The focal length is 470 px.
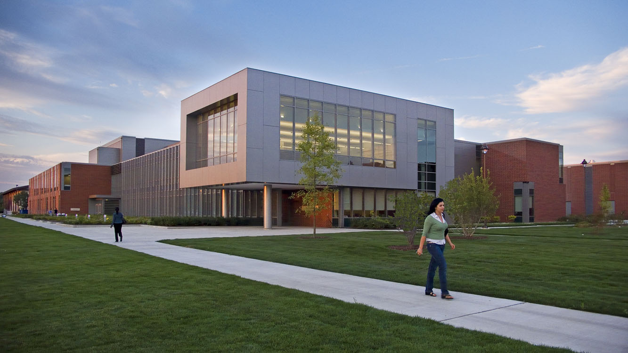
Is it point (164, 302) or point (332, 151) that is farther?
point (332, 151)

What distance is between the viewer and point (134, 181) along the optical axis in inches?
2707

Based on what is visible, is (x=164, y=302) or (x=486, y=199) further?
(x=486, y=199)

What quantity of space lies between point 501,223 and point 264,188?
23.0 metres

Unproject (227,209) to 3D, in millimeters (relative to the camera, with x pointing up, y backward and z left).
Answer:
(-3023, -43094, 7959)

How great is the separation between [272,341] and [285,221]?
129ft

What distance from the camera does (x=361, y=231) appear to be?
3216 centimetres

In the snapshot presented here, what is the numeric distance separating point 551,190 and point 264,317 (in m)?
52.3

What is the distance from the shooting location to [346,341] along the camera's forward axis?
231 inches

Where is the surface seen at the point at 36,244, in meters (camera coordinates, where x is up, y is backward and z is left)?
(-2.93, -19.92, 11.86)

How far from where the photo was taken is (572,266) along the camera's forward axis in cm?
1273

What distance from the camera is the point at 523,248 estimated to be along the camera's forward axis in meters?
18.0

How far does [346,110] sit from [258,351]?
34.7 m

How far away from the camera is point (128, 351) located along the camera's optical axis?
18.0 ft

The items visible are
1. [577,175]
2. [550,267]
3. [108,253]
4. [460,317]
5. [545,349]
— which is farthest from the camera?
[577,175]

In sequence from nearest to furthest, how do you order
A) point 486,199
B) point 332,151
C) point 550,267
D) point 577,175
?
point 550,267 < point 486,199 < point 332,151 < point 577,175

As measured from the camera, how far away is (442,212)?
9.26 metres

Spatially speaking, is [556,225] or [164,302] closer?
[164,302]

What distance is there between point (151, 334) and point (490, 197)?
20798 millimetres

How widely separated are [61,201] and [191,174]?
4885 centimetres

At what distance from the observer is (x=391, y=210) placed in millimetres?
42688

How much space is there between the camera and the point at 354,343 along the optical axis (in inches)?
228

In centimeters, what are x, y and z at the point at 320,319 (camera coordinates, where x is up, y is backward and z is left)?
(-213, -692, -10)
